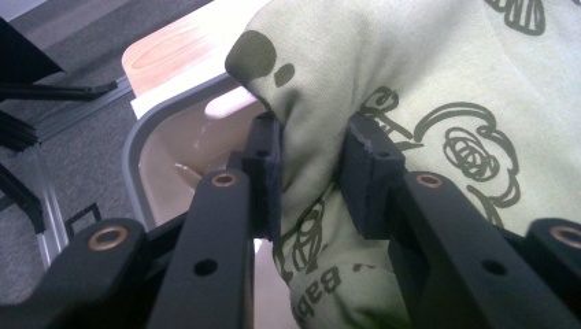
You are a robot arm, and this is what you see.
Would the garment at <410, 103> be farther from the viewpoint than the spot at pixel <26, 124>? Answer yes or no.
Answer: no
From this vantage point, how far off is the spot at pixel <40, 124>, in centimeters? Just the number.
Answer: 113.9
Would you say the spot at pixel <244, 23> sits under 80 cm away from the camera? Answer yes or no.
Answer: yes
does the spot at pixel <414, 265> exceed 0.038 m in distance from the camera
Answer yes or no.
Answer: yes
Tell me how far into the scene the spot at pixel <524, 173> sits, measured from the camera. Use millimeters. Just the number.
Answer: 98
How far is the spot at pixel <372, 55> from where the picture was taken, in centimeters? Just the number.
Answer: 9.5
